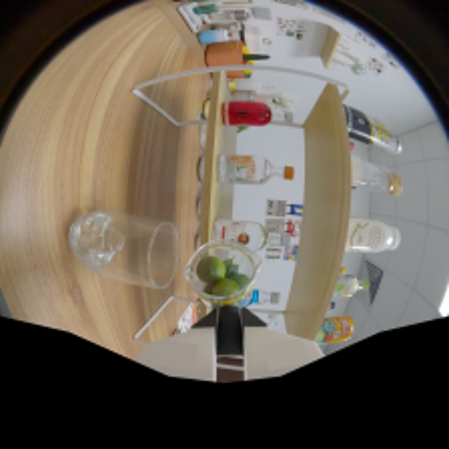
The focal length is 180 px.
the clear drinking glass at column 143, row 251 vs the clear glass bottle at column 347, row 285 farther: clear glass bottle
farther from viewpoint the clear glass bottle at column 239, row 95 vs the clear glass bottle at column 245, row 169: clear glass bottle at column 239, row 95
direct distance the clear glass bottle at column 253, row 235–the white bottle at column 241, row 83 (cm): 69
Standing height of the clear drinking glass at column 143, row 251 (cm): 14
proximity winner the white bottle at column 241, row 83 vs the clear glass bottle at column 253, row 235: clear glass bottle
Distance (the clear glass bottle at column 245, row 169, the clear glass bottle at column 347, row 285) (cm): 22
